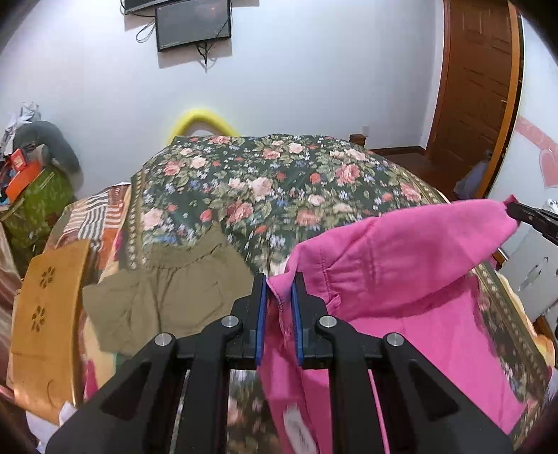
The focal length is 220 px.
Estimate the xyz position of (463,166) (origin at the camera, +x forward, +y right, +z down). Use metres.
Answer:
(1.417, 1.693, -0.550)

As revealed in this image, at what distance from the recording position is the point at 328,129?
57.98 inches

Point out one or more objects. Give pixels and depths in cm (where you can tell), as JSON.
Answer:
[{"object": "brown panelled wooden door", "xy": [474, 77]}, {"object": "bright pink cotton pants", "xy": [403, 280]}, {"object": "olive-green garment", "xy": [164, 298], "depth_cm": 32.7}]

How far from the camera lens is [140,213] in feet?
1.401

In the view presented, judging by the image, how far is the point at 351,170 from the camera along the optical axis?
0.473 metres

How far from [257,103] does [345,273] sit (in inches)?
51.99

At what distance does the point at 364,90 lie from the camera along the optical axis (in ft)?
4.337

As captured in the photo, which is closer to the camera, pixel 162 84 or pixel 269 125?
pixel 162 84

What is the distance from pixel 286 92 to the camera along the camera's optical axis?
3.895 feet

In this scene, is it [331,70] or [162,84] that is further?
[331,70]

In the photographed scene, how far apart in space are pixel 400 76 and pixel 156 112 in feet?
6.052

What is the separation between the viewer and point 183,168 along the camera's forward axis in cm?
48.1

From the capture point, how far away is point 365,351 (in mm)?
65

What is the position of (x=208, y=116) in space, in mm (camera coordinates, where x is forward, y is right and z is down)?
(1113, -412, -643)

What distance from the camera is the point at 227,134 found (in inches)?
48.28

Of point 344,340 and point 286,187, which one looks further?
point 286,187

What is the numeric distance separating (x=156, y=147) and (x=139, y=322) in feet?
3.854

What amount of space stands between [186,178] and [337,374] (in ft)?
1.646
